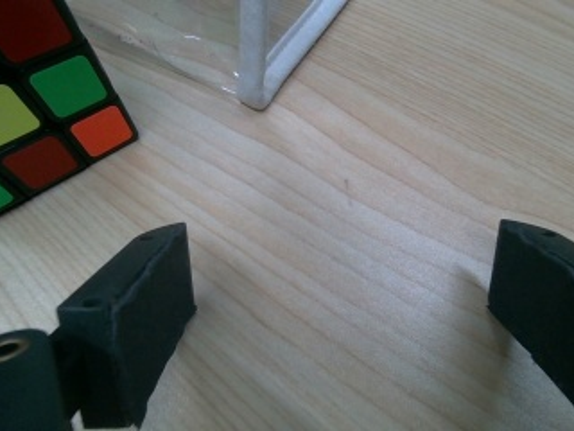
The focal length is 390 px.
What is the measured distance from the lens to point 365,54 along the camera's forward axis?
148 mm

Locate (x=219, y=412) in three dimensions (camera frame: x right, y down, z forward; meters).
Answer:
(-0.015, 0.045, 0.090)

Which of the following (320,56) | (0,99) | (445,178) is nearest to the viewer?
(0,99)

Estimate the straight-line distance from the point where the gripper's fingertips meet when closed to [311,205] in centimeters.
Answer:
1.3

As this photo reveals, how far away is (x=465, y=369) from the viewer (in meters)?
0.09

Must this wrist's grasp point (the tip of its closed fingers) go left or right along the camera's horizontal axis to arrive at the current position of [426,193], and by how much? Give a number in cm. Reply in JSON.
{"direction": "right", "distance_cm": 2.7}

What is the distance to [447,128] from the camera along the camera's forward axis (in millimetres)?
129

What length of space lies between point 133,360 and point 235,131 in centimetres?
8.6

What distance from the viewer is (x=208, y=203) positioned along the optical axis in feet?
0.39

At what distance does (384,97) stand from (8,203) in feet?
0.40

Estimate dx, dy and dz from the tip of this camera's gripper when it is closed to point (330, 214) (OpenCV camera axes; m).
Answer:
(-0.002, -0.007, 0.003)

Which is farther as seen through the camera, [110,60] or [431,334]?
[110,60]

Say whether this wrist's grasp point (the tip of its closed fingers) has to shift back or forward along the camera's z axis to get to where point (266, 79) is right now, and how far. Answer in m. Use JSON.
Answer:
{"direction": "forward", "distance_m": 0.021}

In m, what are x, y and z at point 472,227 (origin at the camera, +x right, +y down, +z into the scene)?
(0.054, 0.003, 0.110)

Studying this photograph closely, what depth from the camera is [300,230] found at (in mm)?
112

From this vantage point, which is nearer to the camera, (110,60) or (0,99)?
(0,99)

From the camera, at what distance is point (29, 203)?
4.77 inches

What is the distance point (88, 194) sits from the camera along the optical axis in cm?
12.2

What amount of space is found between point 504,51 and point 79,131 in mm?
152

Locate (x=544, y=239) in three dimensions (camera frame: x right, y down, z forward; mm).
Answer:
(50, 5, 73)

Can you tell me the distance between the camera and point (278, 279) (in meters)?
0.11

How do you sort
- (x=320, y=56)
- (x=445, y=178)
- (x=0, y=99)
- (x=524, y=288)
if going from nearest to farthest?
(x=524, y=288) → (x=0, y=99) → (x=445, y=178) → (x=320, y=56)

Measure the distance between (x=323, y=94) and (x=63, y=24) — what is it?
79 mm

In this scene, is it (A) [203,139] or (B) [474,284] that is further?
(A) [203,139]

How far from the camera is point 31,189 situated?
11.7cm
